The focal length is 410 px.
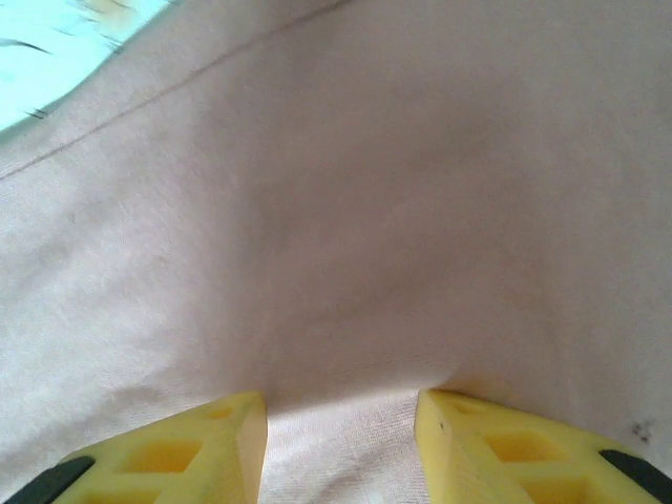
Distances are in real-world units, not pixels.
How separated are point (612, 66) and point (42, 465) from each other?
19.5 centimetres

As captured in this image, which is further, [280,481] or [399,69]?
[280,481]

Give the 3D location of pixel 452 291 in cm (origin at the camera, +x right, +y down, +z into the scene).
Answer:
(2.4, 0.8, 8.7)

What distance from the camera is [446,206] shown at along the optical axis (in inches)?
3.31

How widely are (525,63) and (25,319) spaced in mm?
155

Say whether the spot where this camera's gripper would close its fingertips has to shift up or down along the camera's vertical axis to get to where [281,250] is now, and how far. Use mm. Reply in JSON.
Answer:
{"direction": "up", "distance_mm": 36}

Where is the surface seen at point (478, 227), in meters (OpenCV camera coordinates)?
(0.028, -0.005, 0.083)

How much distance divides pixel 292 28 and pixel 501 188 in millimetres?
55

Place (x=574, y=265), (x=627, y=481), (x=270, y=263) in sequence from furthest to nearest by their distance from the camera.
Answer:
(x=270, y=263) > (x=574, y=265) > (x=627, y=481)

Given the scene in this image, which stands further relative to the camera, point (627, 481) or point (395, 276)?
point (395, 276)

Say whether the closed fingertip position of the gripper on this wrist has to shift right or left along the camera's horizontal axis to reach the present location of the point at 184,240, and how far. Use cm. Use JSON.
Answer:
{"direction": "left", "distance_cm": 4.1}

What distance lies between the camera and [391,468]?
0.323 feet

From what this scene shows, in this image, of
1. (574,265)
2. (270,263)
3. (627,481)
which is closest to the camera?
(627,481)

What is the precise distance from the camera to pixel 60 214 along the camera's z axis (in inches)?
4.60

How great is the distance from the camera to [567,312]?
8.1 cm

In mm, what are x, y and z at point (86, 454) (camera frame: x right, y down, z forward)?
(-40, 32, 64)

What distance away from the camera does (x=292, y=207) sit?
9.5 centimetres

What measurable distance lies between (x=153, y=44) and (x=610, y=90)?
9.9 cm

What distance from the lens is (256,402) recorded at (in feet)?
0.280

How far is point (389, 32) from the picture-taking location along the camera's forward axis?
0.268 feet

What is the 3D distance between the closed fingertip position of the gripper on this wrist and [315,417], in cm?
1.3

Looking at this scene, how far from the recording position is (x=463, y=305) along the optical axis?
3.41 inches

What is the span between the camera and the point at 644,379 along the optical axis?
7.9cm

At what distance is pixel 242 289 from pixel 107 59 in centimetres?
6.8

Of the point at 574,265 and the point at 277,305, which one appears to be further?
the point at 277,305

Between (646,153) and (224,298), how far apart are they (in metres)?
0.095

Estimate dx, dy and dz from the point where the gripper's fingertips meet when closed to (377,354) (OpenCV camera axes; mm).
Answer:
(8, -12, 1)
